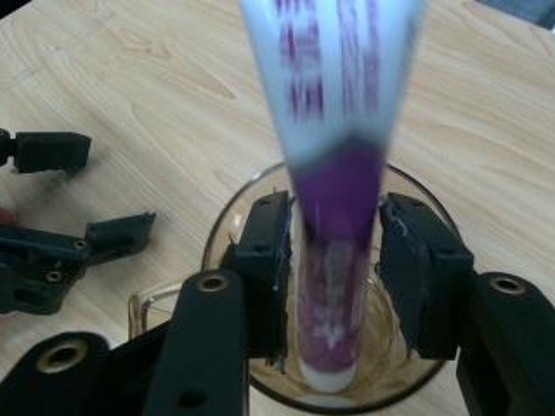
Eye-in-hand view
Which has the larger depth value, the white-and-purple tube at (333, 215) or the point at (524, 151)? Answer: the point at (524, 151)
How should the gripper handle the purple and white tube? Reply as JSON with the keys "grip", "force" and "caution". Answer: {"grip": "hold it from both sides", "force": "gentle but firm", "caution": "avoid squeezing hard enough to push out the contents"}
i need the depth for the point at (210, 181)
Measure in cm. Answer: approximately 24.7cm
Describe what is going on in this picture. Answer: A black gripper has its jaws on either side of a white and purple tube, held cap down over a clear amber mug. The mug sits on a light wood-grain surface. Another set of black gripper fingers is visible at the left.
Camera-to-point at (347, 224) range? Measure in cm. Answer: approximately 8.6cm
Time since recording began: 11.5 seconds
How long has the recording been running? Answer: The recording has been running for 11.5 seconds.
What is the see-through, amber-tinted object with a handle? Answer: A mug
